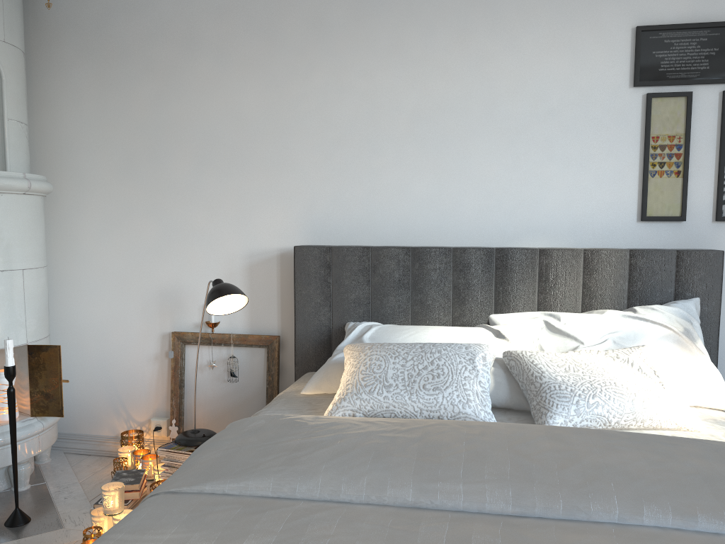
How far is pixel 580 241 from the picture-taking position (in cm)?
259

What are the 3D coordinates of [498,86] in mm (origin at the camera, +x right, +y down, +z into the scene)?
(562, -818, 2602)

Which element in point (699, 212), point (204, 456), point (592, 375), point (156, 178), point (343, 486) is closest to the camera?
point (343, 486)

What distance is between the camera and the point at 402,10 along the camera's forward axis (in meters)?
2.65

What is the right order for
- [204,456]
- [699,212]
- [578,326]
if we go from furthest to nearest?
1. [699,212]
2. [578,326]
3. [204,456]

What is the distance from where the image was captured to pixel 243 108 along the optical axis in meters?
2.82

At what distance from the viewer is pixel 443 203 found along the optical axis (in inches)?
106

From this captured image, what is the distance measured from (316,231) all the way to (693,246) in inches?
61.6

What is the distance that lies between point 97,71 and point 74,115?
0.78 ft

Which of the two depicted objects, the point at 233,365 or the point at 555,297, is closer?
the point at 555,297

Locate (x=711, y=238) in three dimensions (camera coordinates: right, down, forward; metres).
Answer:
(1.39, -0.18, 2.50)

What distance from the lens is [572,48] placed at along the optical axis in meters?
2.53

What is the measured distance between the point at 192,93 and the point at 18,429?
5.35 ft

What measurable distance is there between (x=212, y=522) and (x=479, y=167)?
1.87 metres

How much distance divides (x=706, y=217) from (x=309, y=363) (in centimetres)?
172

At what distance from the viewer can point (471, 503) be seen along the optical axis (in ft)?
4.29

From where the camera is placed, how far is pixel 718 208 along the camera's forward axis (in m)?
2.47

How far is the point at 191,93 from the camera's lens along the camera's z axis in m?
2.87

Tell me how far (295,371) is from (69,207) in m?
1.39

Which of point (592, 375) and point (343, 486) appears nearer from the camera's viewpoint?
point (343, 486)

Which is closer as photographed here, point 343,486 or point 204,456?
point 343,486

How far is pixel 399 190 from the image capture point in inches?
107

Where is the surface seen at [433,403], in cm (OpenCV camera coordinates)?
(21, 36, 187)
